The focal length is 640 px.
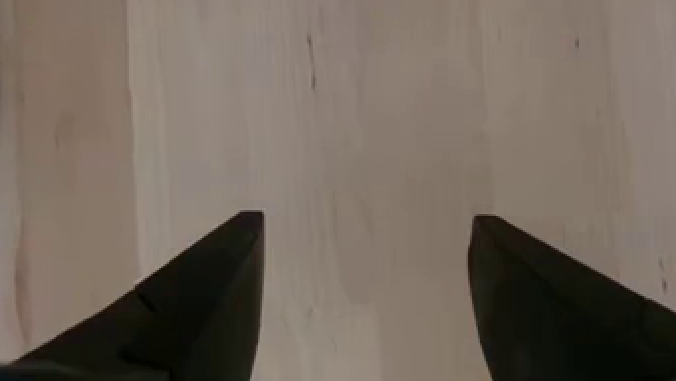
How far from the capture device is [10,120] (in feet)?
0.839

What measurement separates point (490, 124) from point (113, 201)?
0.152m

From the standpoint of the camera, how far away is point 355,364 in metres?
0.253

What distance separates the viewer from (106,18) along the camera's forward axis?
0.253 meters

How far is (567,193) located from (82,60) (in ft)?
0.654

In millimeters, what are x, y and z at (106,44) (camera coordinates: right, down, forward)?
(-95, -59, 253)

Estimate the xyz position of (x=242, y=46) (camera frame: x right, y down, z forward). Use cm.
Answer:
(-3.8, -5.7, 25.1)

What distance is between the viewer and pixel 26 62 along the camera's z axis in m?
0.255

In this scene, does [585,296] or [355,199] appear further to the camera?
[355,199]

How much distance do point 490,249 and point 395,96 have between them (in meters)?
0.161

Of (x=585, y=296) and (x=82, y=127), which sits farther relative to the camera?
(x=82, y=127)

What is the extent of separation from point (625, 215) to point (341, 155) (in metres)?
0.110

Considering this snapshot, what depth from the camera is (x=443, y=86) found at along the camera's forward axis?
0.814ft

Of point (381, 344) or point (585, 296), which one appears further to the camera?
point (381, 344)

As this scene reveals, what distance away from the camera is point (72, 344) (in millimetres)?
64

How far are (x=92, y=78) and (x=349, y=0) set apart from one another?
0.357 feet

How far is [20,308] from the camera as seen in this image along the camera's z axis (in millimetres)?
259

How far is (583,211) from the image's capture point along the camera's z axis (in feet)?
0.819

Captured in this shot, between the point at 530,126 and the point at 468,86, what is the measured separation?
0.028 m

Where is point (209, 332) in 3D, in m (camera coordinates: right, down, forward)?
(-0.014, 0.016, 0.072)

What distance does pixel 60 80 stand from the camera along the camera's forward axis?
254 millimetres
